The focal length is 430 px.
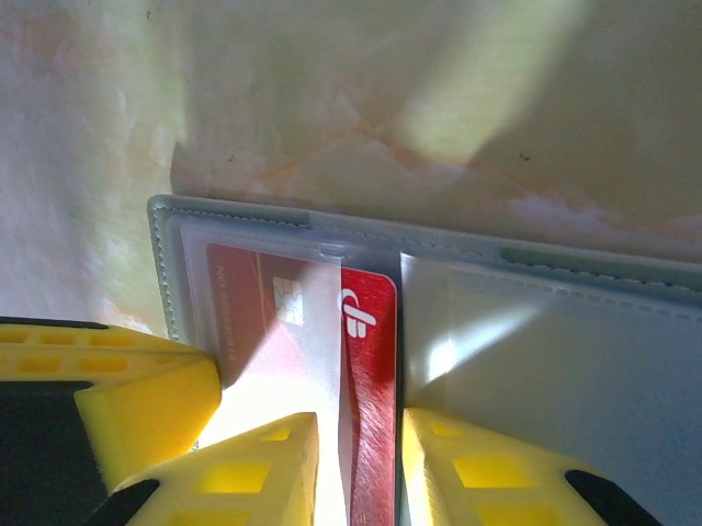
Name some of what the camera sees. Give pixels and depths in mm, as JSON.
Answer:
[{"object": "red card", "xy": [368, 362], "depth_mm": 91}]

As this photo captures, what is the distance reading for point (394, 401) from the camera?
9.1 centimetres

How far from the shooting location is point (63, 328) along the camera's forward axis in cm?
11.9

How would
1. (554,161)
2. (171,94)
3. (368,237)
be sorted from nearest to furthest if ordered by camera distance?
(554,161)
(368,237)
(171,94)

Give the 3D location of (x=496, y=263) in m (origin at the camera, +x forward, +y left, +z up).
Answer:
(0.074, -0.025, 0.000)

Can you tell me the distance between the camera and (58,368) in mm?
97

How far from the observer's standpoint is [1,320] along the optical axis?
11.7 centimetres

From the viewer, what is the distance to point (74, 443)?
8.6 centimetres

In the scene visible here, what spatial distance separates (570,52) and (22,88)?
7.45 inches

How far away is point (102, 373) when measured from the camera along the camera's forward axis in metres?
0.10

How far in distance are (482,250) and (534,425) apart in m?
0.03

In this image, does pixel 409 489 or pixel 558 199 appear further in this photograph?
pixel 409 489

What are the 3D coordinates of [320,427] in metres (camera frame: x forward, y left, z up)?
(0.109, 0.009, -0.042)

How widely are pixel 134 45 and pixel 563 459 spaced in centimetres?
13.9

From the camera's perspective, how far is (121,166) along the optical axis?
13.7 centimetres

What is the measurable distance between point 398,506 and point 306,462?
1.62 inches

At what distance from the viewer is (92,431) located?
0.09 meters

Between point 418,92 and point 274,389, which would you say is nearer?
point 418,92
